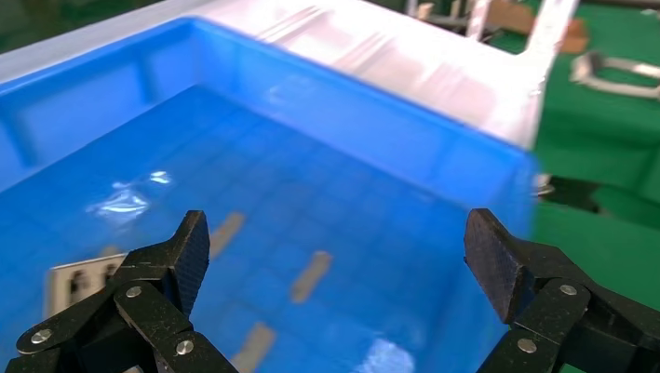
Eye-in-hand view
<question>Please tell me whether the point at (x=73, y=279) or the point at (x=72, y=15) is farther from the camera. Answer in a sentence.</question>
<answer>Comparing the point at (x=72, y=15) and the point at (x=73, y=279), the more distant object is the point at (x=72, y=15).</answer>
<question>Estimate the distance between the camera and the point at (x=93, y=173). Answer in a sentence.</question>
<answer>The point at (x=93, y=173) lies at roughly 314 mm from the camera.</answer>
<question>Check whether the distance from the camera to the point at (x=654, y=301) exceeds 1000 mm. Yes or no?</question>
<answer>No</answer>
